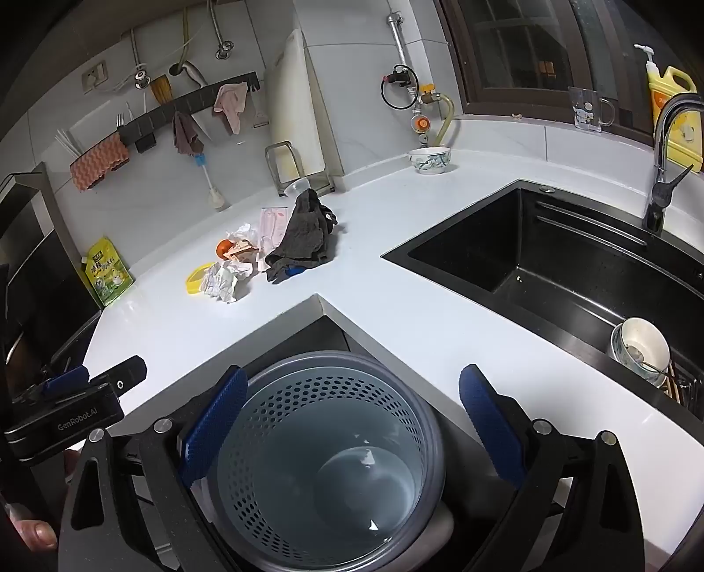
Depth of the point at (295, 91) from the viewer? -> Estimated at 49 cm.
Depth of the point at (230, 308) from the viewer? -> Estimated at 34 cm.
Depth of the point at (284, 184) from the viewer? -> Estimated at 77 cm.
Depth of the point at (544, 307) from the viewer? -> Estimated at 45 cm.
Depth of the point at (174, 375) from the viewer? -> Estimated at 26 cm.
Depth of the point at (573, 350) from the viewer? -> Estimated at 17 cm.
